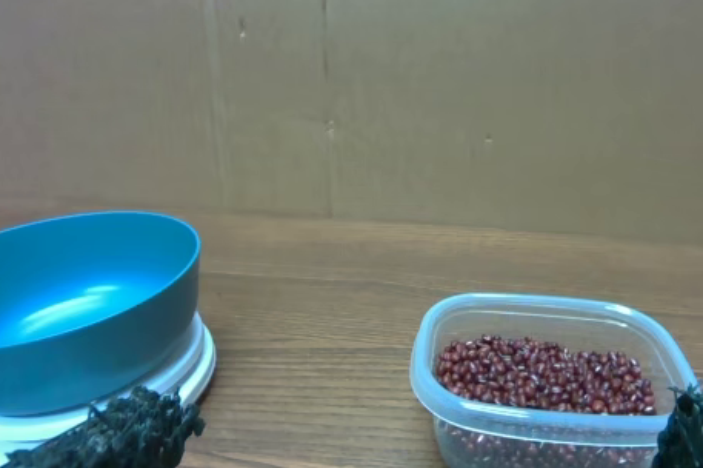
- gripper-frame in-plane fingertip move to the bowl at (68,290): 27.4 centimeters to the left / 12.3 centimeters down.
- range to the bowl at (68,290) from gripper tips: 39.0 centimeters.
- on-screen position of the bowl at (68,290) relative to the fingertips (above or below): Above.
